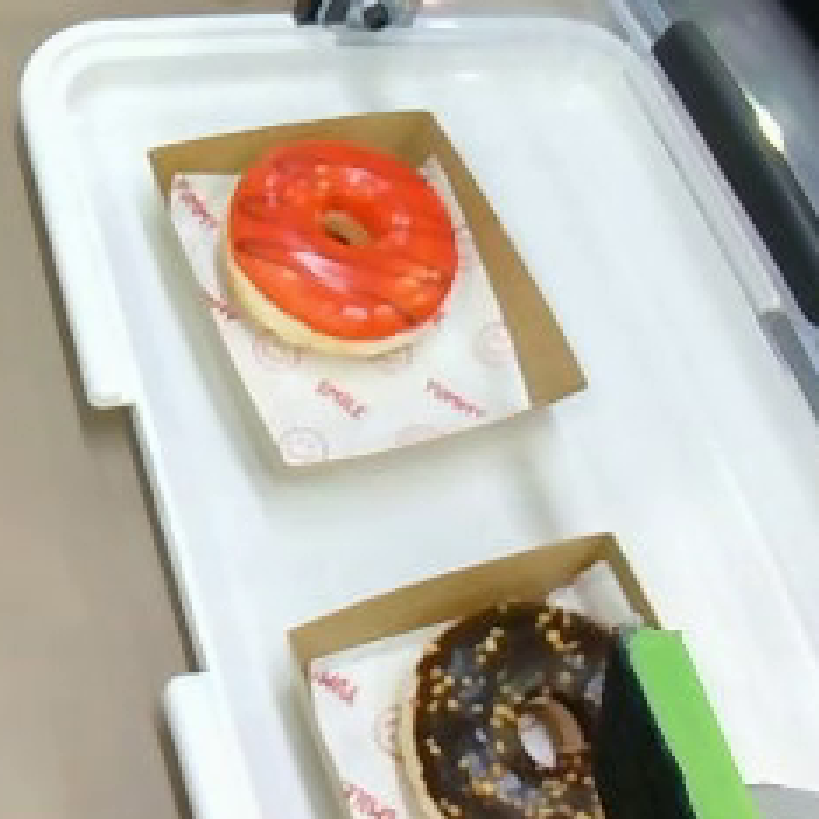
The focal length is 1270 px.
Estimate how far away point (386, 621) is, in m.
0.41
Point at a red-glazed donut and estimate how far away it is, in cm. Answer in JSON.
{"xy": [341, 236], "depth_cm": 47.6}
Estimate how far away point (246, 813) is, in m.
0.36
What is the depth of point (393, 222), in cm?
48.0
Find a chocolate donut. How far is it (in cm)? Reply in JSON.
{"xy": [519, 663], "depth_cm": 39.1}
